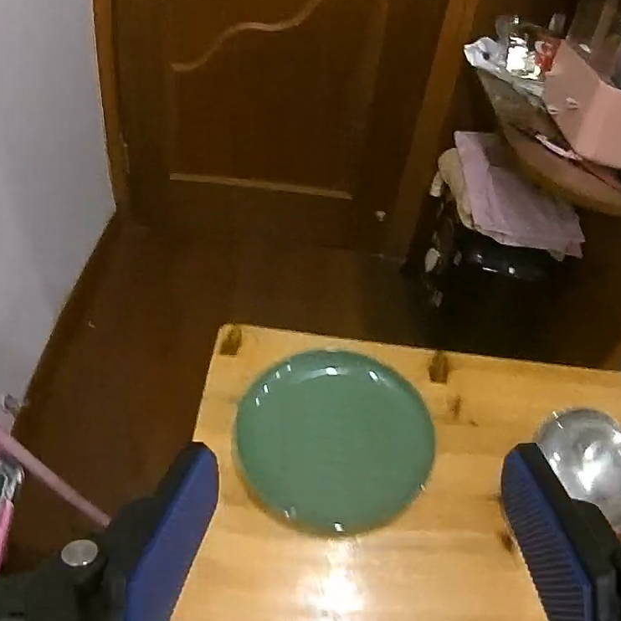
Would pulling the large deep steel bowl at [597, 457] to the left bring it closer to the centre of the photo?
yes
Is the large deep steel bowl at [597, 457] closer to the right or left edge of the photo?
right
